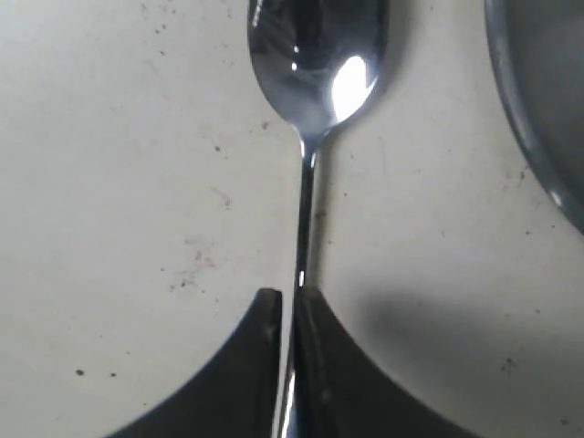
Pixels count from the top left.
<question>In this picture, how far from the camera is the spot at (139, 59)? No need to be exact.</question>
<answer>approximately 14 cm</answer>
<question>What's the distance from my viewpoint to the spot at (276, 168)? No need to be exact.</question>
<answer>approximately 14 cm</answer>
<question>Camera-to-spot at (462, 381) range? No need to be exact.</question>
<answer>approximately 16 cm</answer>
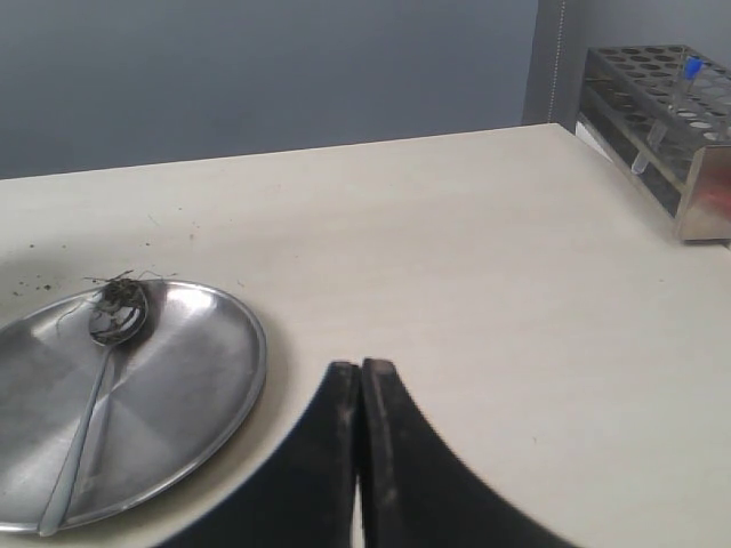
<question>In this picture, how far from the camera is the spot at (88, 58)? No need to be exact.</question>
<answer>approximately 84 cm</answer>
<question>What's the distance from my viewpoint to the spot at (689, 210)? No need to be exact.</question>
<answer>approximately 47 cm</answer>
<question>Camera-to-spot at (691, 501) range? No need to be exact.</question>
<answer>approximately 29 cm</answer>
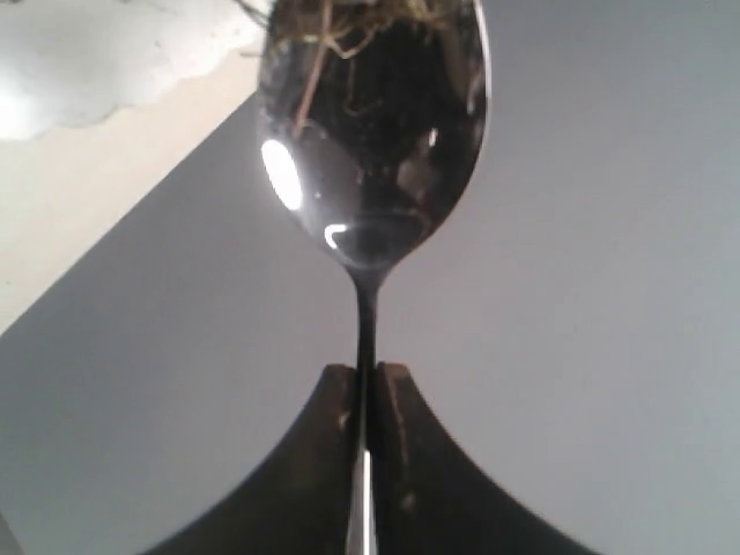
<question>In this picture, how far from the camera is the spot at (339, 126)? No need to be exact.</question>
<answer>approximately 10 cm</answer>
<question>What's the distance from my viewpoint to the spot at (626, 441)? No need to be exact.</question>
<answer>approximately 49 cm</answer>
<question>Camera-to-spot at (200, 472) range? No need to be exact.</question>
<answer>approximately 49 cm</answer>
